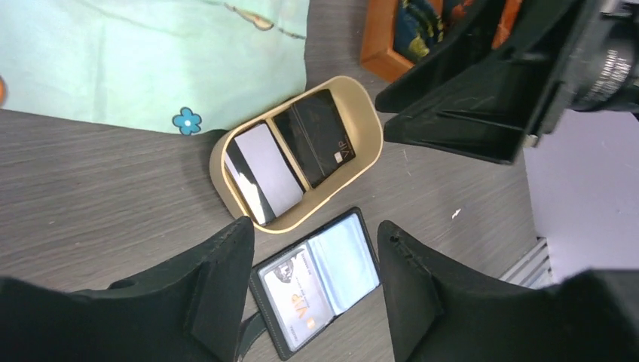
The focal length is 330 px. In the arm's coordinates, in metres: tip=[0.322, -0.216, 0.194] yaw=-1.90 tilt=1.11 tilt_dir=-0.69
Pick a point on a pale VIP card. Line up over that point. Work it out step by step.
Pale VIP card: at (291, 282)
Where the gripper would land: (200, 222)
Error right in the image ≈ 0.093 m
Error up in the image ≈ -0.061 m
Image right, in the arm's axes = (cos(yaw), sin(yaw)) = (cos(-1.90), sin(-1.90)) = (-0.323, -0.946)
Image up, in the arm's axes = (-sin(yaw), cos(yaw)) = (0.946, -0.323)
Move = error right × image right + error up × image up = 0.093 × (-0.323, -0.946) + (-0.061) × (0.946, -0.323) = (-0.088, -0.068) m
Goal = tip + move = (0.322, -0.216) + (-0.088, -0.068) = (0.234, -0.284) m
Length of the move = √((-0.088)² + (-0.068)²) = 0.111 m
Lined up before the move (within 0.02 m)? 0.111 ≥ 0.02, so no
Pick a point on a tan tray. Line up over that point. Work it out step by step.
Tan tray: at (358, 113)
Where the gripper would land: (200, 222)
Error right in the image ≈ 0.162 m
Error up in the image ≈ 0.124 m
Image right, in the arm's axes = (cos(yaw), sin(yaw)) = (cos(-1.90), sin(-1.90)) = (-0.323, -0.946)
Image up, in the arm's axes = (-sin(yaw), cos(yaw)) = (0.946, -0.323)
Move = error right × image right + error up × image up = 0.162 × (-0.323, -0.946) + 0.124 × (0.946, -0.323) = (0.065, -0.193) m
Goal = tip + move = (0.322, -0.216) + (0.065, -0.193) = (0.387, -0.409) m
Length of the move = √(0.065² + (-0.193)²) = 0.204 m
Lined up before the move (within 0.02 m)? 0.204 ≥ 0.02, so no
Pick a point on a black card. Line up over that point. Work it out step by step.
Black card: at (309, 124)
Where the gripper would land: (200, 222)
Error right in the image ≈ 0.104 m
Error up in the image ≈ 0.104 m
Image right, in the arm's axes = (cos(yaw), sin(yaw)) = (cos(-1.90), sin(-1.90)) = (-0.323, -0.946)
Image up, in the arm's axes = (-sin(yaw), cos(yaw)) = (0.946, -0.323)
Move = error right × image right + error up × image up = 0.104 × (-0.323, -0.946) + 0.104 × (0.946, -0.323) = (0.065, -0.132) m
Goal = tip + move = (0.322, -0.216) + (0.065, -0.132) = (0.387, -0.348) m
Length of the move = √(0.065² + (-0.132)²) = 0.147 m
Lined up before the move (within 0.02 m)? 0.147 ≥ 0.02, so no
